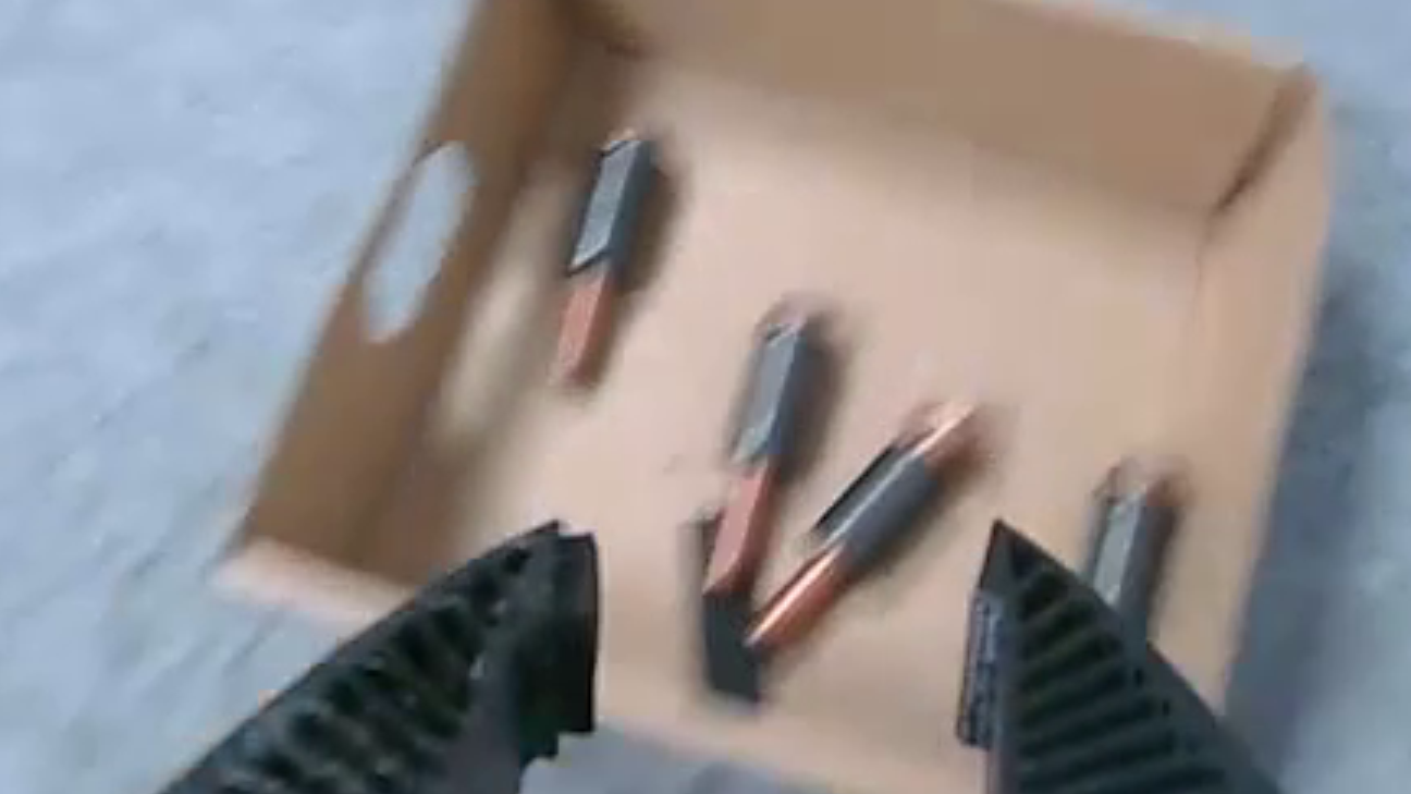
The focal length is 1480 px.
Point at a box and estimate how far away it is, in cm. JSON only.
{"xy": [1050, 200], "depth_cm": 37.0}
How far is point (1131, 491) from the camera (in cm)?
32.2
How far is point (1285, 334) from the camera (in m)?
0.29
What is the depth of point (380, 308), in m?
0.37
